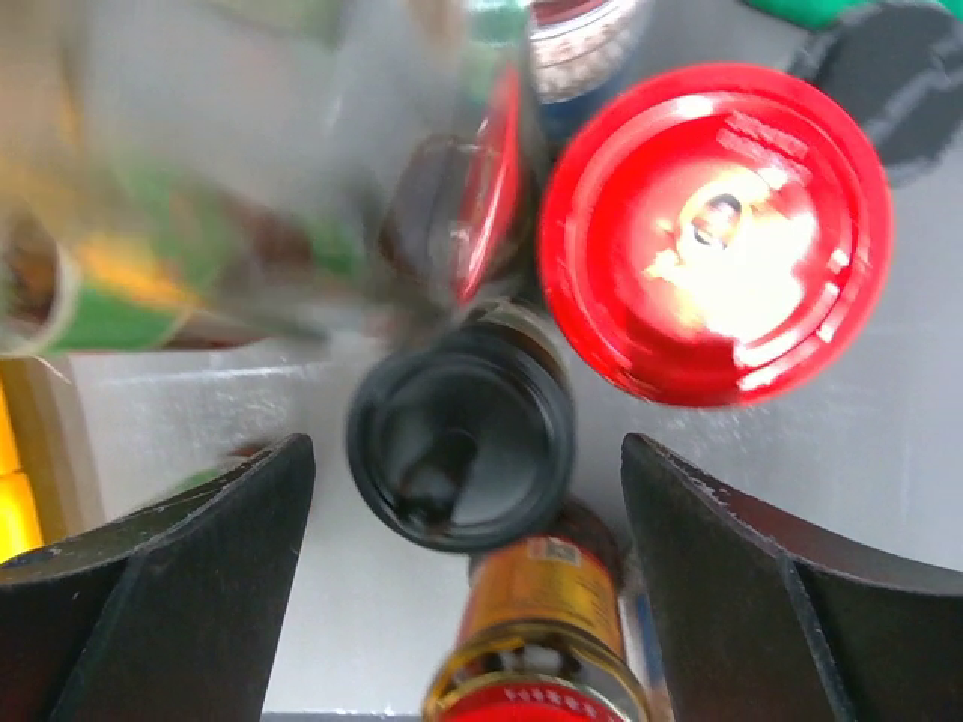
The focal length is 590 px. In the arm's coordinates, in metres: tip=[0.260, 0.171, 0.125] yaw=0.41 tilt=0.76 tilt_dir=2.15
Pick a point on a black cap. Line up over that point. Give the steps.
Black cap: at (462, 424)
Where the gripper would land: (466, 445)
Error right in the image ≈ -0.002 m
Error up in the image ≈ 0.005 m
Image right, in the arm's axes = (cos(yaw), sin(yaw)) = (cos(0.41), sin(0.41)) = (0.917, 0.399)
Image up, in the arm's axes = (-sin(yaw), cos(yaw)) = (-0.399, 0.917)
Move = error right * image right + error up * image up = -0.002 * (0.917, 0.399) + 0.005 * (-0.399, 0.917) = (-0.004, 0.004) m
Target = tip + move = (0.260, 0.171) + (-0.004, 0.004) = (0.256, 0.175) m
Distance to move = sqrt((-0.004)^2 + 0.004^2) = 0.006 m
Lined up already (within 0.02 m)? 0.006 < 0.02, so yes
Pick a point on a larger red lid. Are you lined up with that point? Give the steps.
Larger red lid: at (716, 232)
Where the gripper would land: (466, 445)
Error right in the image ≈ 0.052 m
Error up in the image ≈ 0.052 m
Image right, in the arm's axes = (cos(yaw), sin(yaw)) = (cos(0.41), sin(0.41)) = (0.917, 0.399)
Image up, in the arm's axes = (-sin(yaw), cos(yaw)) = (-0.399, 0.917)
Move = error right * image right + error up * image up = 0.052 * (0.917, 0.399) + 0.052 * (-0.399, 0.917) = (0.027, 0.068) m
Target = tip + move = (0.260, 0.171) + (0.027, 0.068) = (0.287, 0.239) m
Distance to move = sqrt(0.027^2 + 0.068^2) = 0.073 m
Lined up (within 0.02 m)? 0.073 >= 0.02, so no
